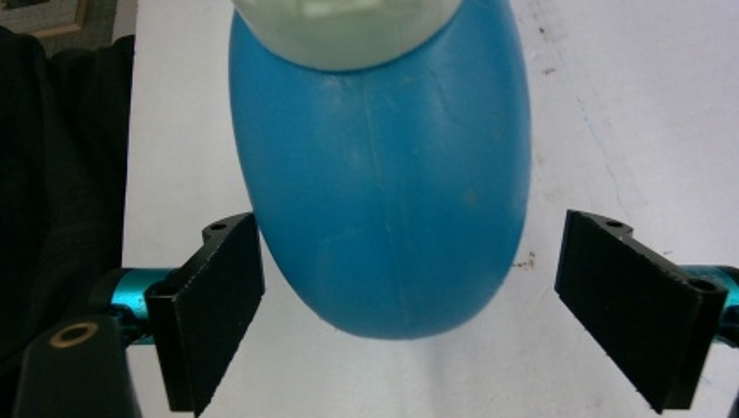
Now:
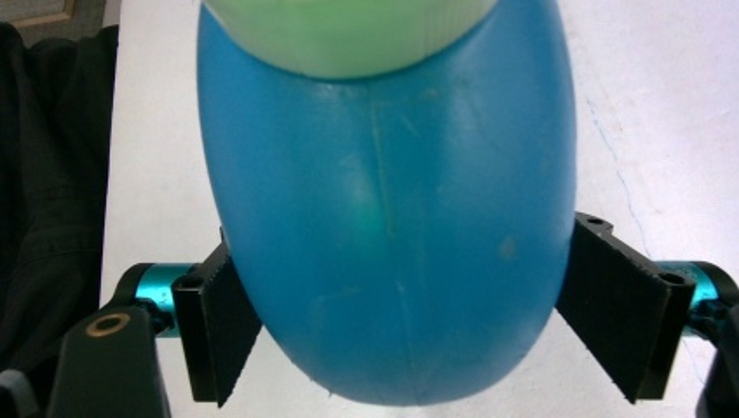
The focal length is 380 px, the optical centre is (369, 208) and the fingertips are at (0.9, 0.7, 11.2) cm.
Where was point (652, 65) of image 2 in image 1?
[639, 64]
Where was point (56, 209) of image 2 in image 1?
[78, 207]
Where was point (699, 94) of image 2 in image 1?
[684, 91]
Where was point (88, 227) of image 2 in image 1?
[108, 223]
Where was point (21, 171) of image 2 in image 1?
[45, 172]
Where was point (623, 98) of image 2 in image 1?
[611, 95]
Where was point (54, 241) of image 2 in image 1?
[77, 236]
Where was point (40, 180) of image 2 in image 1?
[63, 180]
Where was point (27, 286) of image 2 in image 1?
[51, 278]
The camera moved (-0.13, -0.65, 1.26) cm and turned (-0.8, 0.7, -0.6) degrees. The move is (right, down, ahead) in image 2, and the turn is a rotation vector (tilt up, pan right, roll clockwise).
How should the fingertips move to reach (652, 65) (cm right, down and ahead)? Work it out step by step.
Match in image 1: (639, 64)
Lens distortion: small
Without the rotation = (639, 64) rotated by (0.8, -0.7, 0.6) degrees = (635, 62)
Shift in x = 635 - 652 = -17 px
Pixels from centre = 635 - 369 = 266 px
Depth = (focal length · move right - pixels from centre · move ahead) / shift = (380 · (-0.13) - 266 · 1.26) / (-17) = (-49.4 - 335.16) / (-17) = -384.56 / (-17) = 22.6 cm
Right of the camera ≈ 17.1 cm
Down from the camera ≈ -8.6 cm
Offset = (right, down, depth) - fingertips = (17.1, -8.6, 22.6) - (0.9, 0.7, 11.2) = (16.2, -9.3, 11.4) cm
Would closing now pinch that exact spot? no
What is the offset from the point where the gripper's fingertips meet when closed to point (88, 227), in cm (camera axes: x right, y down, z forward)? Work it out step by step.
Match in image 1: (108, 223)
Lens distortion: small
Without the rotation = (108, 223) rotated by (0.8, -0.7, 0.6) degrees = (101, 215)
Shift in x = 101 - 88 = 13 px
Pixels from centre = 101 - 369 = -268 px
Depth = (focal length · move right - pixels from centre · move ahead) / shift = (380 · (-0.13) - (-268) · 1.26) / 13 = (-49.4 - (-337.68)) / 13 = 288.28 / 13 = 22.2 cm
Right of the camera ≈ -16.6 cm
Down from the camera ≈ 1.1 cm
Offset = (right, down, depth) - fingertips = (-16.6, 1.1, 22.2) - (0.9, 0.7, 11.2) = (-17.5, 0.4, 11.0) cm
Would closing now pinch that exact spot? no
